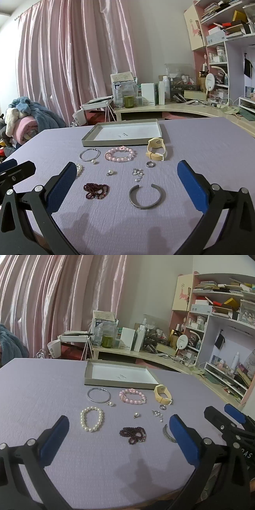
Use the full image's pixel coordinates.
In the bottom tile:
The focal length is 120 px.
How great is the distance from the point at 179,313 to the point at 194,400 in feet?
4.16

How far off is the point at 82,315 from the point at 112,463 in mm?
1186

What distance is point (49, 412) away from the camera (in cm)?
24.6

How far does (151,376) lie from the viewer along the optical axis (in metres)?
0.56

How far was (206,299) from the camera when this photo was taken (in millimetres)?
844

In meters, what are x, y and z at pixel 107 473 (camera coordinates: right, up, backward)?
(-0.032, -0.158, -0.163)

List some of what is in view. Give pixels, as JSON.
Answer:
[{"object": "dark red bead bracelet", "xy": [133, 434]}, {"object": "white pearl bracelet", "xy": [91, 419]}, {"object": "cream watch", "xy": [162, 394]}, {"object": "pink bead bracelet", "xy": [132, 396]}, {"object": "shallow grey tray", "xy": [89, 376]}, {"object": "silver bangle", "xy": [99, 395]}]

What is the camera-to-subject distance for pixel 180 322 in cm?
133.5

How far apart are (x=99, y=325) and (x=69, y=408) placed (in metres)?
0.74

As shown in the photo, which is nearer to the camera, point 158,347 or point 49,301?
point 49,301

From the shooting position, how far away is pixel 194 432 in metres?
0.08

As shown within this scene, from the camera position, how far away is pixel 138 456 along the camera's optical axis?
208 millimetres

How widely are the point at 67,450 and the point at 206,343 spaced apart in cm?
127.1

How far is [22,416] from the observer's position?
20.0 cm

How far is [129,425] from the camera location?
0.917 feet

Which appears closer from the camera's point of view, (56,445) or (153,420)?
(56,445)

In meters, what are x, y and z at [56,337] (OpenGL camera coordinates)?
(-0.685, 0.449, -0.973)
